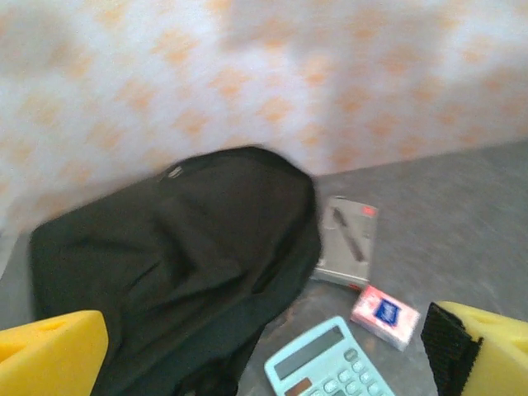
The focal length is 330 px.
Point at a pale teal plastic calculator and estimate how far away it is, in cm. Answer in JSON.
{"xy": [326, 363], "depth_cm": 39.1}
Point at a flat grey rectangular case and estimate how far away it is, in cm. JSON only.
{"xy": [347, 243], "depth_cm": 50.3}
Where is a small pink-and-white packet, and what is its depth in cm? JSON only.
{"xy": [385, 315], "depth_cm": 42.7}
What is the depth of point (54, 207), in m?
0.609
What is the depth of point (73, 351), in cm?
7.9
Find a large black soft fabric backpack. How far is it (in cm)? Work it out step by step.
Pixel: (181, 256)
Edges: (29, 279), (314, 268)
Apparent size = √((314 - 29)² + (279 - 268)²) = 285 px
Physical size ≈ 38.0 cm
Depth = focal length × physical size / apparent size = 330 × 38.0 / 285 = 44.0 cm
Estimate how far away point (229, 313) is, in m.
0.377
